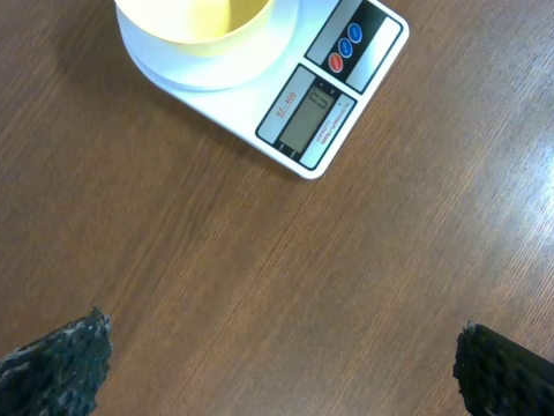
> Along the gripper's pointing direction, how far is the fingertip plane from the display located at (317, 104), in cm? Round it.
23
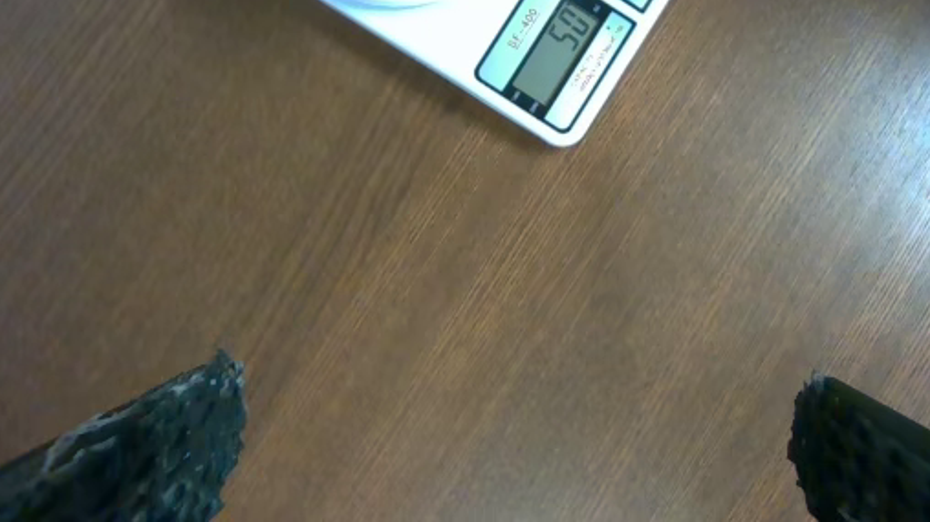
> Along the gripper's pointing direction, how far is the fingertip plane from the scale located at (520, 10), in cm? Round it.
23
